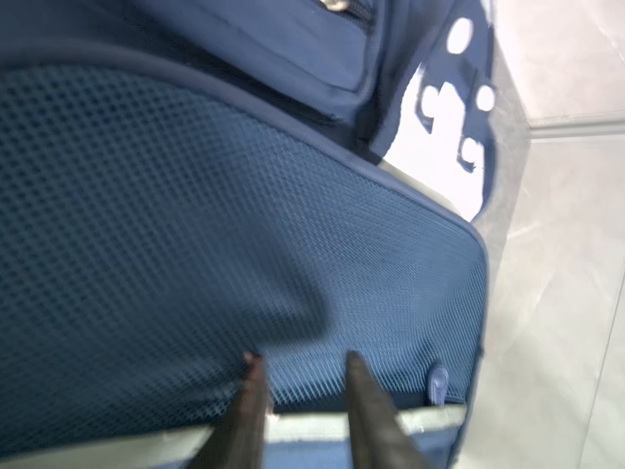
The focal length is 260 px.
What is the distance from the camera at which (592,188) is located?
0.551 metres

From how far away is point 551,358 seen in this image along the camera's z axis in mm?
559

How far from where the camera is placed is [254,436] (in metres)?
0.074

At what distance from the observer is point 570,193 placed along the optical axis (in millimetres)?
574

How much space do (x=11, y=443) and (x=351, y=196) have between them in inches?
4.45

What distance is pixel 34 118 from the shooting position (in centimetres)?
5.4

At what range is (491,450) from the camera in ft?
1.972

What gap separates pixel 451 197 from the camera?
0.537 feet

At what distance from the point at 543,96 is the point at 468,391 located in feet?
1.973

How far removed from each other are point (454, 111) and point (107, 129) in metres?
0.170

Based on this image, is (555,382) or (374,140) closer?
(374,140)

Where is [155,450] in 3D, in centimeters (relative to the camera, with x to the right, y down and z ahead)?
(-4.5, 5.8, 7.7)

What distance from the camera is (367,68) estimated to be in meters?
0.118

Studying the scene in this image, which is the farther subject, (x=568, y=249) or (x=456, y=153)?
(x=568, y=249)

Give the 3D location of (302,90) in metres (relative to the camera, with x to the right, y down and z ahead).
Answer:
(-0.004, -0.051, 0.098)

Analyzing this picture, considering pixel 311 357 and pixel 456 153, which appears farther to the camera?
pixel 456 153

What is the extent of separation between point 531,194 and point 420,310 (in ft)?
2.180

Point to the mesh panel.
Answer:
(175, 223)
